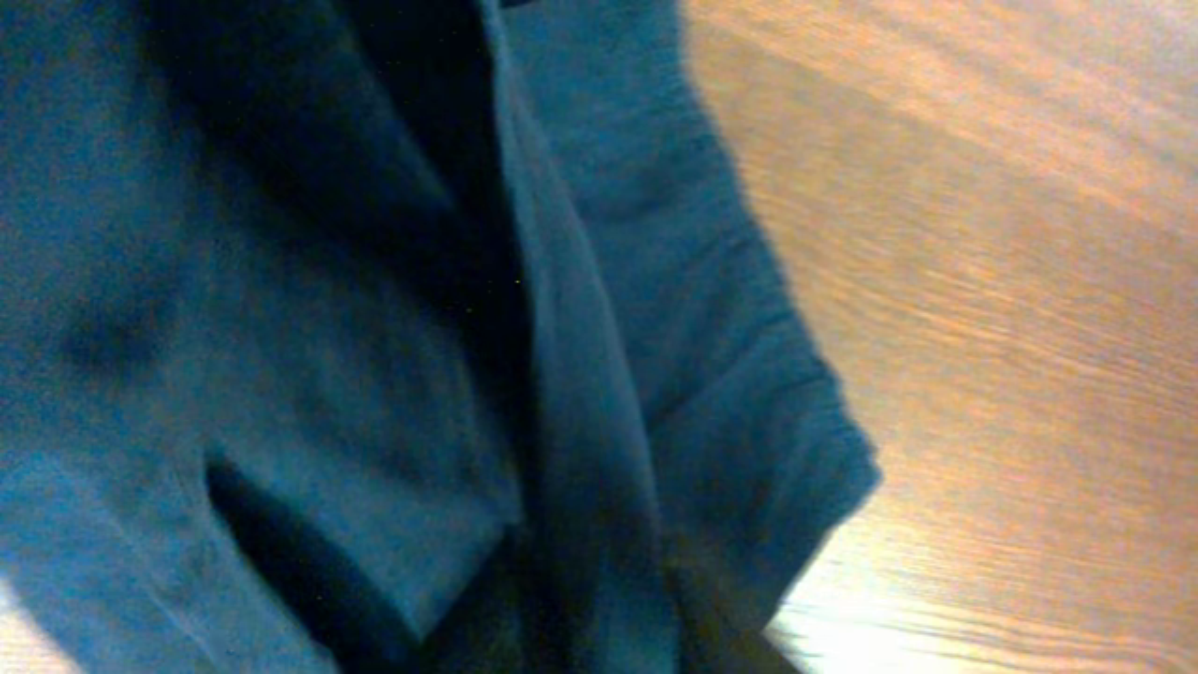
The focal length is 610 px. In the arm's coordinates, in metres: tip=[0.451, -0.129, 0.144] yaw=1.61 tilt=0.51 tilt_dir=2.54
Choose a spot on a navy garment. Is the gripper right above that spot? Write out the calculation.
Navy garment: pixel (418, 382)
Going straight down, the gripper lands at: (481, 410)
Error right in the picture ~ -0.023 m
Error up in the picture ~ 0.011 m
Picture right, in the arm's axes = (cos(yaw), sin(yaw)) = (cos(1.61), sin(1.61)) = (-0.039, 0.999)
Picture up, in the arm's axes = (-sin(yaw), cos(yaw)) = (-0.999, -0.039)
Move = error right * picture right + error up * picture up = -0.023 * (-0.039, 0.999) + 0.011 * (-0.999, -0.039) = (-0.010, -0.023) m
Goal = tip + move = (0.451, -0.129) + (-0.010, -0.023) = (0.441, -0.152) m
Length of the move = sqrt((-0.010)**2 + (-0.023)**2) = 0.025 m
Lined up (within 0.02 m)? 0.025 >= 0.02, so no
